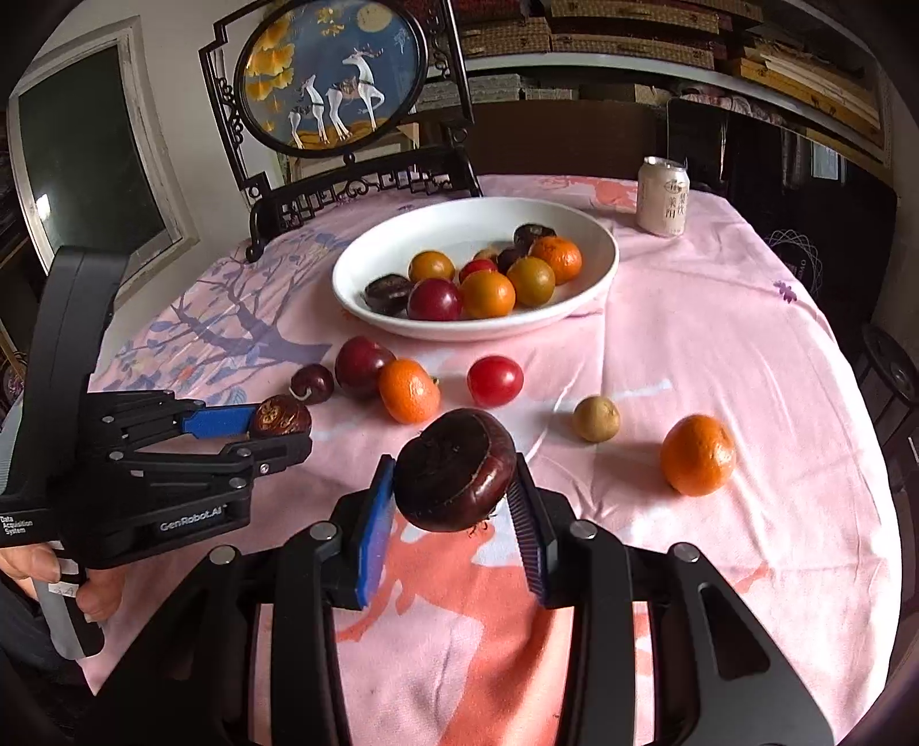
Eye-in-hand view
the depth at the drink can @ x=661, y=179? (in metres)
Roughly 0.30 m from the viewpoint.
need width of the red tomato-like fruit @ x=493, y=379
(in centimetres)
That'd be about 3 cm.
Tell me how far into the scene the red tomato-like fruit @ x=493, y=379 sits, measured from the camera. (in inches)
Approximately 8 in.
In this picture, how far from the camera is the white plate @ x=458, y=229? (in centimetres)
It's 38 cm away.
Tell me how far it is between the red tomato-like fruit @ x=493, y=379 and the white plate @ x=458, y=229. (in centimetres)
25 cm or so.
